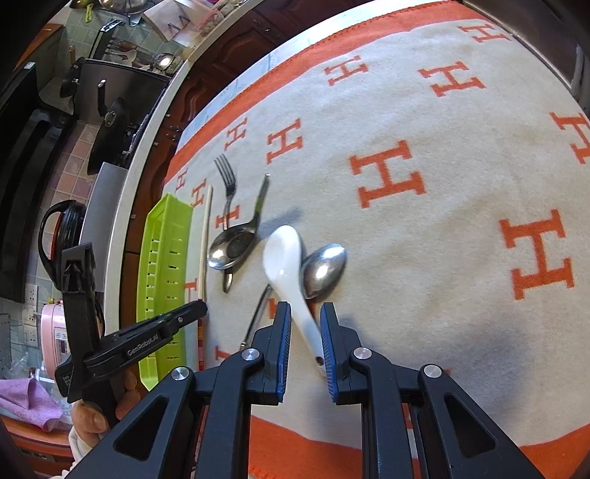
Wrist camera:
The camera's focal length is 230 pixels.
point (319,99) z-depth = 207 mm
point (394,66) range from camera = 157 mm
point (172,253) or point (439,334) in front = point (439,334)
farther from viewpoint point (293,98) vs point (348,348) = point (293,98)
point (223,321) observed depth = 219 mm
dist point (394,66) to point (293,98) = 123 mm
